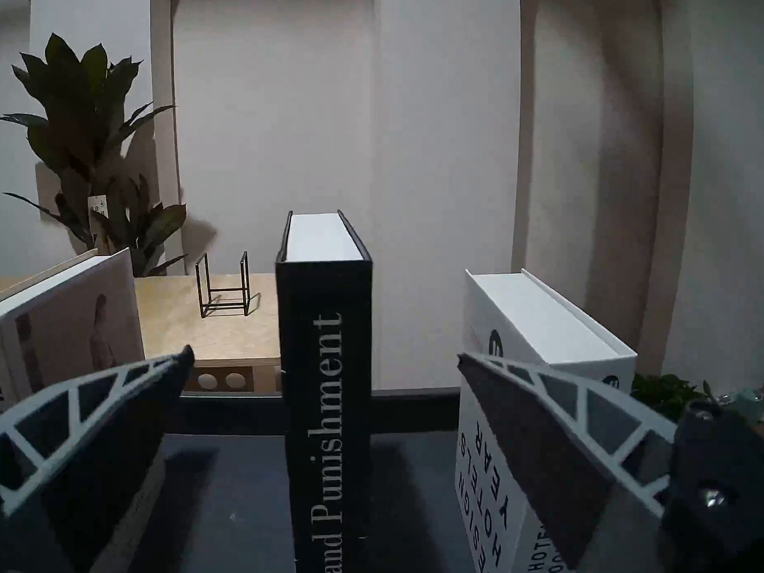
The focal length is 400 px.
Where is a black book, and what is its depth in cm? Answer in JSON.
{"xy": [323, 267], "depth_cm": 16.3}
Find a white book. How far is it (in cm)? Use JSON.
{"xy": [67, 323], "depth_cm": 24.0}
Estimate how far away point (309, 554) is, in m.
0.200
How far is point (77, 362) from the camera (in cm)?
24.9
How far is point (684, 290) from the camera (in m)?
1.572
